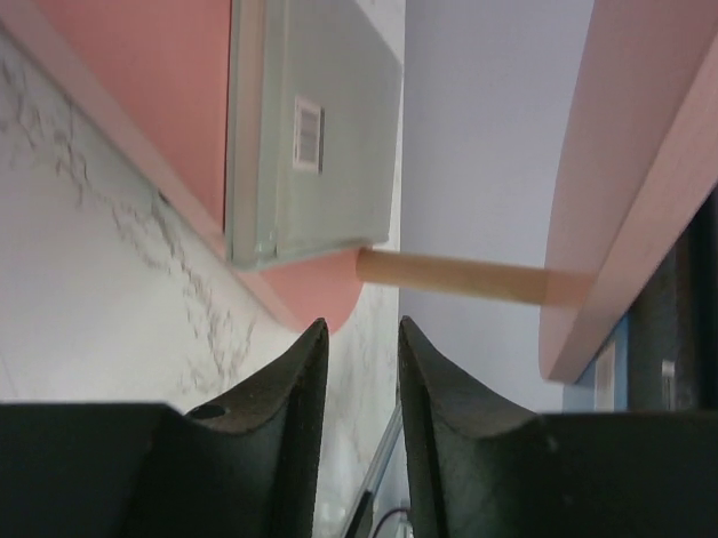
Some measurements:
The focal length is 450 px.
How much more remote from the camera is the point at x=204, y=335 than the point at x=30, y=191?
9.5 cm.

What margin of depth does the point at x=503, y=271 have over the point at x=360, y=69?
6.4 cm.

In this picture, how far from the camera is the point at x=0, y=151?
13.7 cm.

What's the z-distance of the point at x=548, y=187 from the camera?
58.7 cm.

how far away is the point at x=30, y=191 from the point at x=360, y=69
20.3 cm.

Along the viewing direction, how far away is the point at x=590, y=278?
16.0 cm.

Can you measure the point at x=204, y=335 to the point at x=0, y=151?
12.9 cm.

